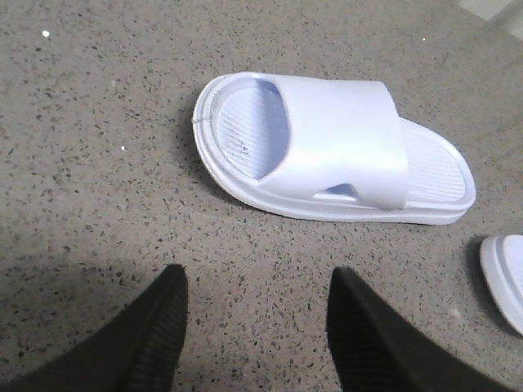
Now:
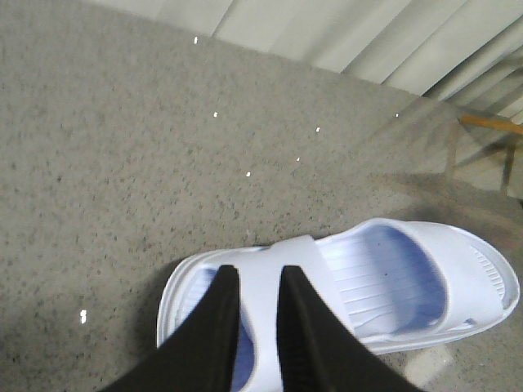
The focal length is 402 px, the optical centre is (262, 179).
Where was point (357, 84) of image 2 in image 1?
[508, 36]
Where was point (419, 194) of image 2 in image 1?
out of view
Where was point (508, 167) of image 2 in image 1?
out of view
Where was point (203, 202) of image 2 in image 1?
[308, 65]
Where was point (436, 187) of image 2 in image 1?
out of view
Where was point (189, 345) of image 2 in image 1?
on the gripper
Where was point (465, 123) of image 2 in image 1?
out of view
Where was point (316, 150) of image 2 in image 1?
[441, 73]
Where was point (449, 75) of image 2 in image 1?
out of view
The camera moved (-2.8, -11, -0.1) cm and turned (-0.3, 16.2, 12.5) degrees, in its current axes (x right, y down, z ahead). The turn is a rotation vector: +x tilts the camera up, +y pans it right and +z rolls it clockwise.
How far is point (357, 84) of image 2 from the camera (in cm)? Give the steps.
Same point in image 1: (508, 36)
Lens distortion: small
Without the rotation = (508, 36) rotated by (0.3, -16.2, -12.5) degrees = (341, 16)
Disparity in y = 16 - 84 = -68 px
Pixels from centre = 16 - 179 = -163 px
Depth = (focal length * move down - pixels from centre * move ahead) / disparity = (402 * (-11) - (-163) * (-0.1)) / (-68) = (-4422 - 16.3) / (-68) = -4438.3 / (-68) = 65.3 cm
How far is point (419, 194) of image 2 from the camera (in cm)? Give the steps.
Same point in image 1: out of view, so can't triangulate
Depth by eye ~ 57.9 cm
